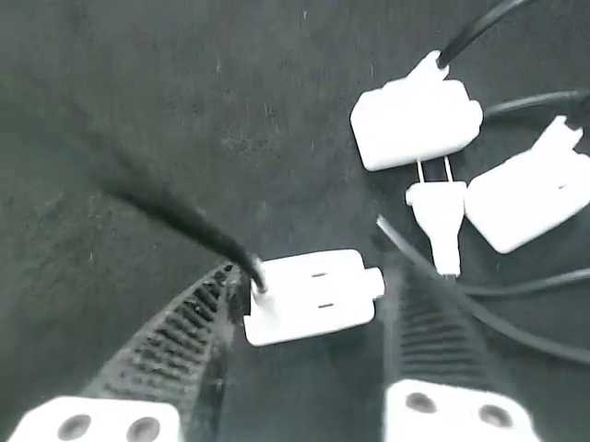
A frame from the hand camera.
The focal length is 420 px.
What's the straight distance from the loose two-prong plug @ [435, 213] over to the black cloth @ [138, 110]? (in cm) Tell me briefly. Close to 14.1 centimetres.
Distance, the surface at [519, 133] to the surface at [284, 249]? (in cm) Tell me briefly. Approximately 12.4 centimetres.
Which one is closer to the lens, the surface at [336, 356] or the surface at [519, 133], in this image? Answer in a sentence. The surface at [336, 356] is the nearer one.
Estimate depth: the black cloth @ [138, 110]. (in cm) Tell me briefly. 19.6 centimetres.
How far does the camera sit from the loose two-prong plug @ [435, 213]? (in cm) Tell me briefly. Roughly 17.5 centimetres from the viewpoint.
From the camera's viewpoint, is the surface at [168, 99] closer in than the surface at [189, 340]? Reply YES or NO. NO.
